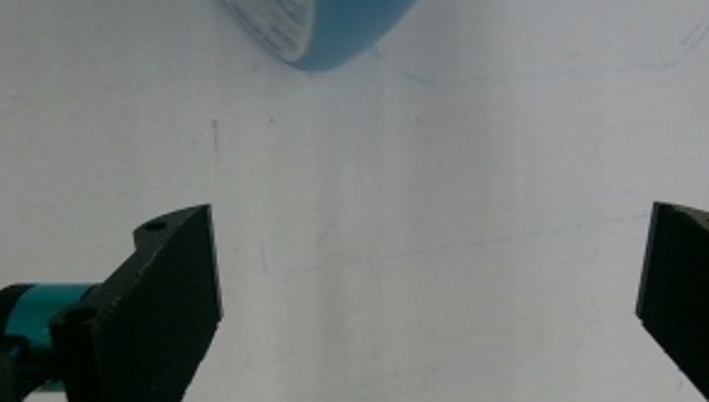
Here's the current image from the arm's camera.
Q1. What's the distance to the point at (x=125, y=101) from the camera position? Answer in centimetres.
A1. 20.5cm.

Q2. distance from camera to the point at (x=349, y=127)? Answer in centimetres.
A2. 22.2cm.

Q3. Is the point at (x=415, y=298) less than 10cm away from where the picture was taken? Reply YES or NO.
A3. NO.

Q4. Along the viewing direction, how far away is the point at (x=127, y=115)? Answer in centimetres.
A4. 20.5cm.

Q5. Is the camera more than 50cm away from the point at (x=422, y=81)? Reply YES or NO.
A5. NO.

